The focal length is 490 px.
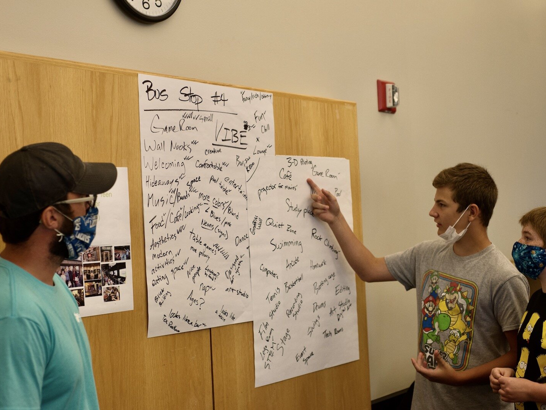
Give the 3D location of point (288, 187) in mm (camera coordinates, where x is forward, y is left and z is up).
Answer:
(2141, -68, 77)

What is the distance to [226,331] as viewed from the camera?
1.90 meters

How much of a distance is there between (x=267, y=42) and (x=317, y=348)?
1.42 metres

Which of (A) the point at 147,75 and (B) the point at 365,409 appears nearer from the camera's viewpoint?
(A) the point at 147,75

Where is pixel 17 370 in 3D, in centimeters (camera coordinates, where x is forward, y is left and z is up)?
(101, 53, -35)

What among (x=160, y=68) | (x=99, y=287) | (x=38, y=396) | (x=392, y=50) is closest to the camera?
(x=38, y=396)

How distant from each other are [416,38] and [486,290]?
1.74m

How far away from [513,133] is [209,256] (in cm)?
289

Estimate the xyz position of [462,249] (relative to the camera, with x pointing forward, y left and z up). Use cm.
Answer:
(205, -80, -19)

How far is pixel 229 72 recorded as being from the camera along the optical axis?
210 cm

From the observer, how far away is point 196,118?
184cm

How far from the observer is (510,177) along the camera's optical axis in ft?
12.0

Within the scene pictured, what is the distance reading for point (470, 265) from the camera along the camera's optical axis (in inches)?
77.8

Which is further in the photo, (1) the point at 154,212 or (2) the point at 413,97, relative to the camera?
(2) the point at 413,97

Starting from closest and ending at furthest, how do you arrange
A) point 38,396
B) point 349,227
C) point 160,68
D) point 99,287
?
point 38,396
point 99,287
point 160,68
point 349,227

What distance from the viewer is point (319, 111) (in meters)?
2.28

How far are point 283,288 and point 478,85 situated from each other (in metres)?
2.29

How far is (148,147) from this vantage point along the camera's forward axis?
1.71 metres

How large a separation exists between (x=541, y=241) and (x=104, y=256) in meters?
1.53

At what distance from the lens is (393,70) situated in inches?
112

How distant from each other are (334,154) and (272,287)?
28.2 inches

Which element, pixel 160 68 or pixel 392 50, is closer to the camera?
pixel 160 68

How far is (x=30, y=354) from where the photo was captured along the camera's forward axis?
3.40 ft
